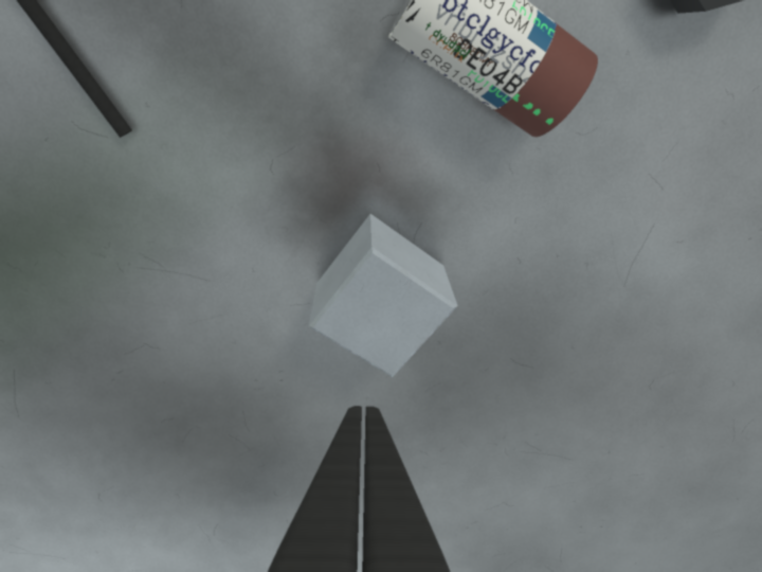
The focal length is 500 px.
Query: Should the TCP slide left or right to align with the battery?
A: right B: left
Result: A
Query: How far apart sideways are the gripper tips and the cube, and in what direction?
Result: 0.5 centimetres to the right.
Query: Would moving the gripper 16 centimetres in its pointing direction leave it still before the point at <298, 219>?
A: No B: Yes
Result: A
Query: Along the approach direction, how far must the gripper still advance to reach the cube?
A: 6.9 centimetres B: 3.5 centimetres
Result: B
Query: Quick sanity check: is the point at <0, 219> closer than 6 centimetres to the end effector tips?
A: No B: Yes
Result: A
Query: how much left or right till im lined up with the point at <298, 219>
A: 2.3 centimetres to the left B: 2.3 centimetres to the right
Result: A
